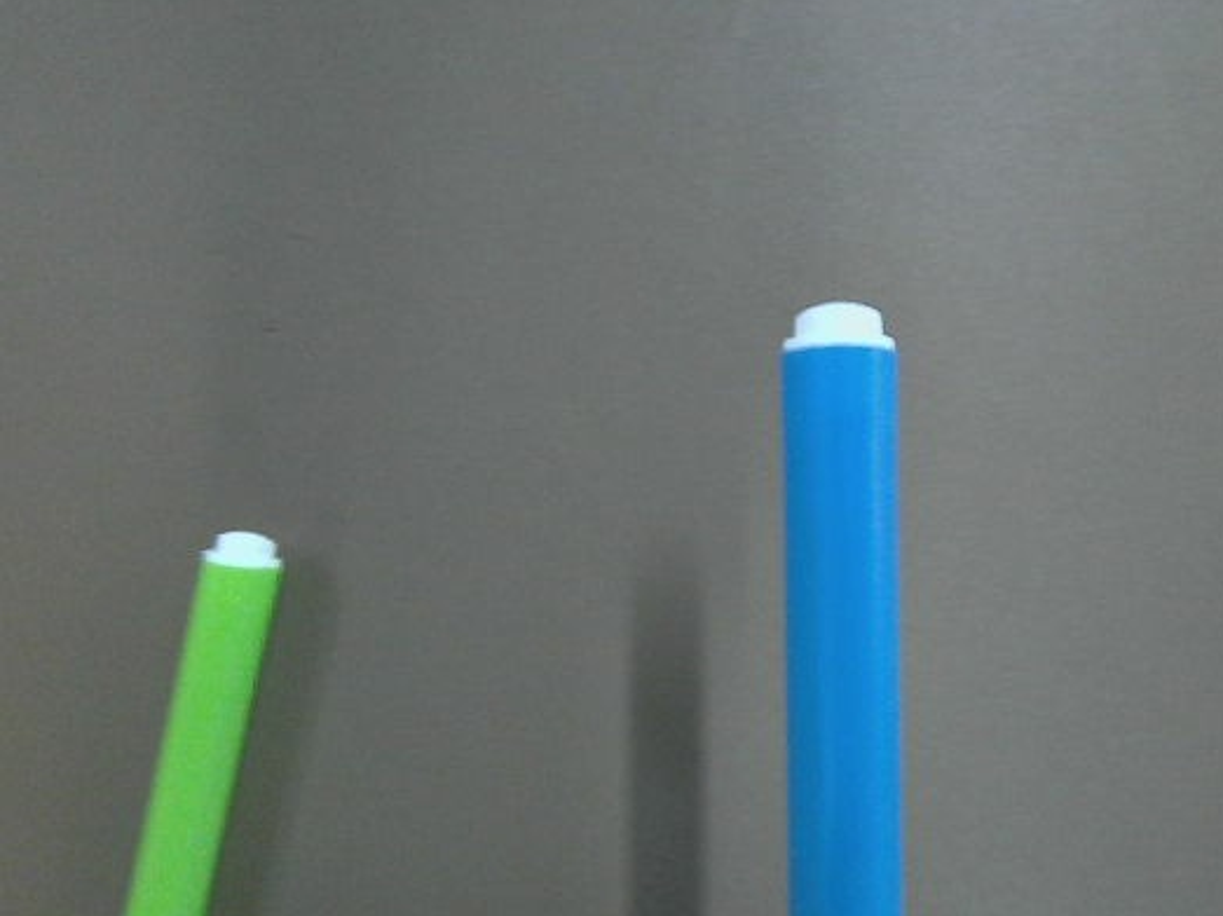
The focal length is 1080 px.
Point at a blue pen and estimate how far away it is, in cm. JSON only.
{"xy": [839, 354], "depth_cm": 15.3}
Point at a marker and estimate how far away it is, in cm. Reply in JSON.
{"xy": [237, 577], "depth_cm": 23.4}
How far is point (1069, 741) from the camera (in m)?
0.246
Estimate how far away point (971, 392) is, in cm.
25.2
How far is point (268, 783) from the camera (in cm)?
24.0
